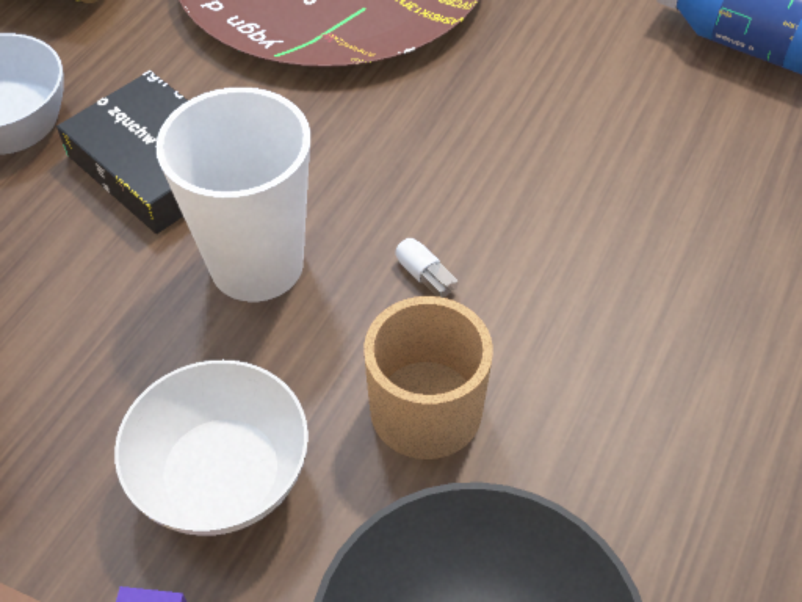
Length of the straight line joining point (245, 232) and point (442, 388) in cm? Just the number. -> 11.6
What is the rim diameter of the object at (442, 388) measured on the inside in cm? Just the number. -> 4.7
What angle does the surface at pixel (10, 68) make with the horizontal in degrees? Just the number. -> 67
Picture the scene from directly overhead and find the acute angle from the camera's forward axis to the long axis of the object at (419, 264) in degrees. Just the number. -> 39
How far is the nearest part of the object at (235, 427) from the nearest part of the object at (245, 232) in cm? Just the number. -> 5.3
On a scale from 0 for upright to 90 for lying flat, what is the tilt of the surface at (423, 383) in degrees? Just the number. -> 90
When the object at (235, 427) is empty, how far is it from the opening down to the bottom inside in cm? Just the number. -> 2.6
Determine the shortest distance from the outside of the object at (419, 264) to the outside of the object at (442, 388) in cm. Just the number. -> 3.5
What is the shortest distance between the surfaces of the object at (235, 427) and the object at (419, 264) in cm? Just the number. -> 10.0
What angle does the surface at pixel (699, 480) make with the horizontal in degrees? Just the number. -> 0
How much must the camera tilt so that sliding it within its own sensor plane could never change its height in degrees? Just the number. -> 36
